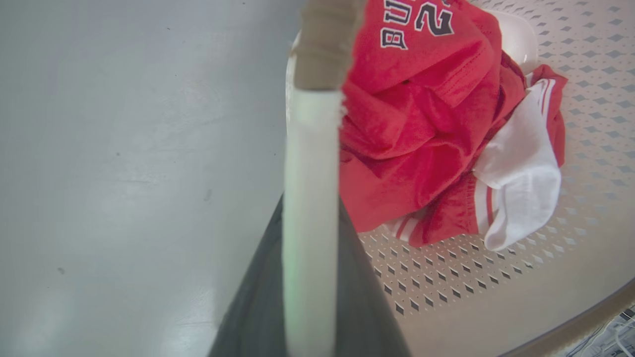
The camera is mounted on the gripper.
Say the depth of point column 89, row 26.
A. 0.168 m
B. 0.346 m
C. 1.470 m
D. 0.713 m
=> A
